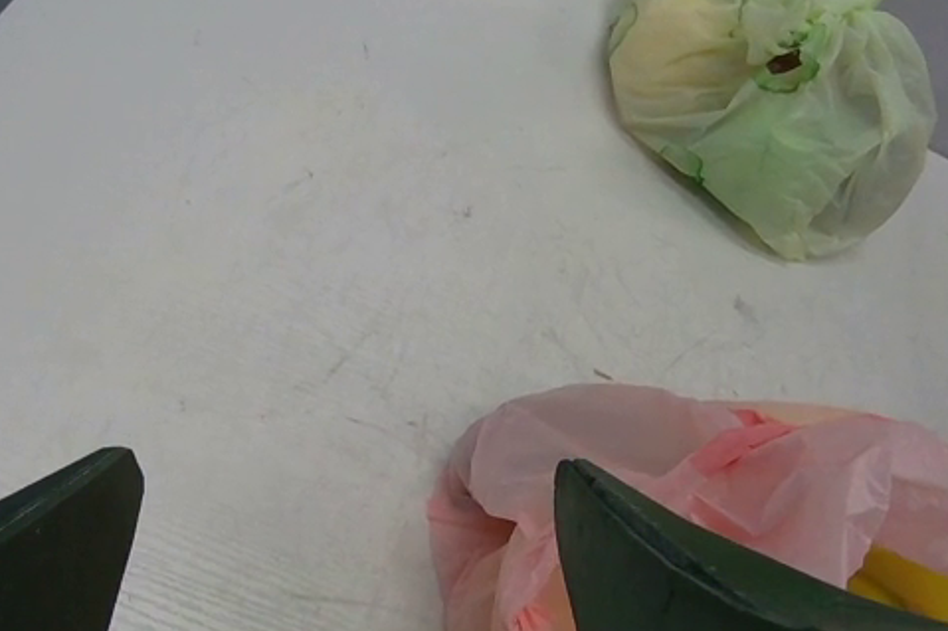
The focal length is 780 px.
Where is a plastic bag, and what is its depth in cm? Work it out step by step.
Pixel: (762, 76)
Edge pixels: (613, 70), (929, 81)
Size in the image = sqrt((929 - 613)**2 + (81 - 70)**2) = 316 px
Real size ~ 20.0 cm
Distance = focal length * real size / size in the image = 780 * 20.0 / 316 = 49.4 cm
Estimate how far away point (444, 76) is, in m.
0.504
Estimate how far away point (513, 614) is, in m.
0.254
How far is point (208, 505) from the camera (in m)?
0.346
